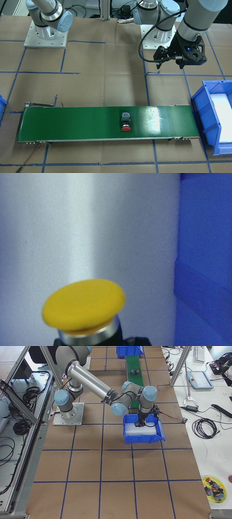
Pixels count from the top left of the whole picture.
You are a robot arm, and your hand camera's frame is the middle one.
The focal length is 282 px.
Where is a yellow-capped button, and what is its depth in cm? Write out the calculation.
Position in the image: (83, 303)
Edges: (43, 306), (123, 306)
Span in pixels = 123 − 43 = 80 px
Actual span ≈ 3.9 cm
Distance = focal length × actual span / span in pixels = 282 × 3.9 / 80 = 13.7 cm
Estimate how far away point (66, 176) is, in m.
0.248
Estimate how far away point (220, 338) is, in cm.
19.0
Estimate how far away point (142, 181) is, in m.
0.248
